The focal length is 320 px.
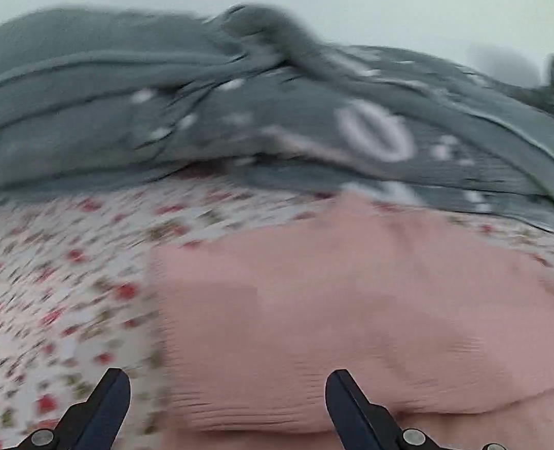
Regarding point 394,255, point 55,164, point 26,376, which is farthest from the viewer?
point 55,164

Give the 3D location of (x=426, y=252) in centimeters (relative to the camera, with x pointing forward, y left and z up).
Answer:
(27.6, -14.2, -2.0)

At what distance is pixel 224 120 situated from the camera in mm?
329

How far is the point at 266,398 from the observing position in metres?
0.14

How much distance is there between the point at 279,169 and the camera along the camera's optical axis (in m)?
0.37

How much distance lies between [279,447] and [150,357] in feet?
0.31

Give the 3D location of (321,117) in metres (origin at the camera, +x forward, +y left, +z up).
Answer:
(0.333, -0.051, 0.119)

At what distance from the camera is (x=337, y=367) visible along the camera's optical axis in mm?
165

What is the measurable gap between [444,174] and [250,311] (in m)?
0.32

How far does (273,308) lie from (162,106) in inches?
10.35

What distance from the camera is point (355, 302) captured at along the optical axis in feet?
0.71

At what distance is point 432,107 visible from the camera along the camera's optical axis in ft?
1.17

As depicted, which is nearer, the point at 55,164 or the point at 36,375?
the point at 36,375

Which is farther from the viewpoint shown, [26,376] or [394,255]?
[394,255]

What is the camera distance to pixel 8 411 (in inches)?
4.21

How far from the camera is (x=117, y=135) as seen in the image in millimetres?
321

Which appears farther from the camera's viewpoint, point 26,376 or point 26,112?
point 26,112

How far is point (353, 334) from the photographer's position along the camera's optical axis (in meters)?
0.19

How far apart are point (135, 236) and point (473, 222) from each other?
400 millimetres

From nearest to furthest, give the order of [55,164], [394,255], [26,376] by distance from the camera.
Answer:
1. [26,376]
2. [394,255]
3. [55,164]

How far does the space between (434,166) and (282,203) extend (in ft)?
0.66

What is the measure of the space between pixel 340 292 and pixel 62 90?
357mm

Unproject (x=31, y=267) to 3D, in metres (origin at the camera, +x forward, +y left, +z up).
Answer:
(0.224, 0.222, -0.028)
